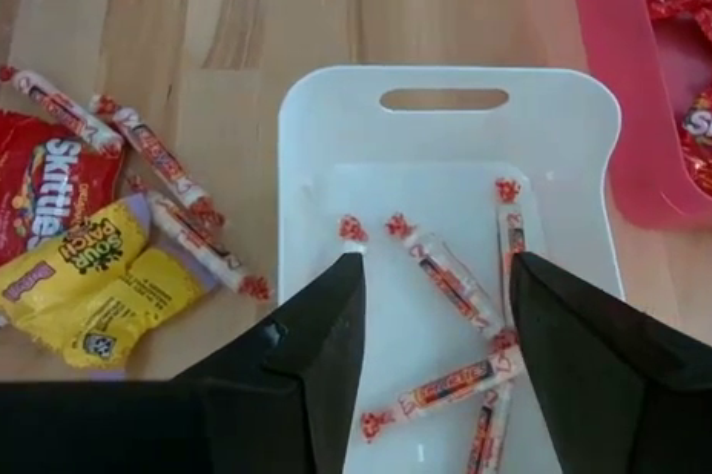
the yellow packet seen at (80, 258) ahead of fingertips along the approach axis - 0.089 m
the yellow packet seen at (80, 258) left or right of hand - Left
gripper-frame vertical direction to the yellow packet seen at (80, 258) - Down
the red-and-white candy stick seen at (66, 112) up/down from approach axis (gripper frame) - Up 0.009 m
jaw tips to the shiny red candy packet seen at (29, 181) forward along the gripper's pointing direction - 0.121 m
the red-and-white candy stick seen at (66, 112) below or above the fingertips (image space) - Above
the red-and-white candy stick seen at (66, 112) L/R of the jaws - Left
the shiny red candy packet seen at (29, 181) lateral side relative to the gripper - Left
